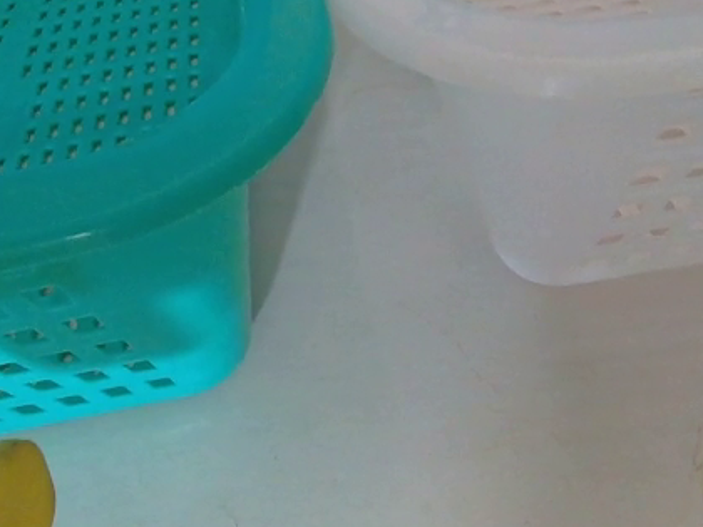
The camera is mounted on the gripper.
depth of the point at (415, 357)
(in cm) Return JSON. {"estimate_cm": 17.4}
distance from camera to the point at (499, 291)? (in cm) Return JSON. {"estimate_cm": 18.3}
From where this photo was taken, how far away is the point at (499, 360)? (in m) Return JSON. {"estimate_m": 0.170}
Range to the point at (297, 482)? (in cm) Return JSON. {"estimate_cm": 15.8}
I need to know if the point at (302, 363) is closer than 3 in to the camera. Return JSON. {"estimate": false}
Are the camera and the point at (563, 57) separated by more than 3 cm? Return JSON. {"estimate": true}
